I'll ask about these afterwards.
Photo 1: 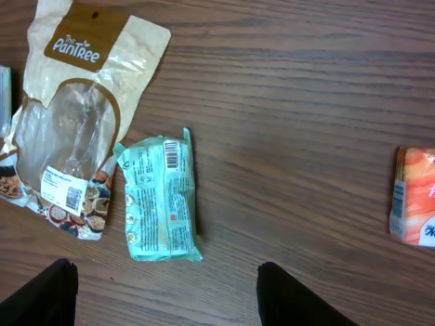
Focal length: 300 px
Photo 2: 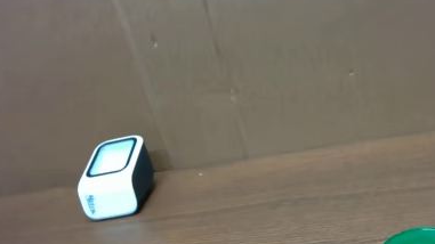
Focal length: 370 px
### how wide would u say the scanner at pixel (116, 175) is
11.9 centimetres

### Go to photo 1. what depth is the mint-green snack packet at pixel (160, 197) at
28.9 centimetres

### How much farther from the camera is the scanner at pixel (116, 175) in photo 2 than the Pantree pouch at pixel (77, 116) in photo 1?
26.2 centimetres

